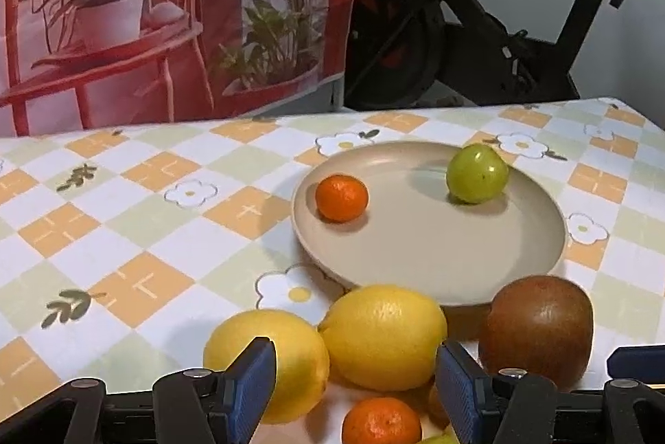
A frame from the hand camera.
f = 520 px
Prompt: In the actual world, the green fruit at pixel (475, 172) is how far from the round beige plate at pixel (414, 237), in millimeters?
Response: They're about 71 mm apart.

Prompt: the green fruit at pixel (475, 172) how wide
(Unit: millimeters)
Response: roughly 49 mm

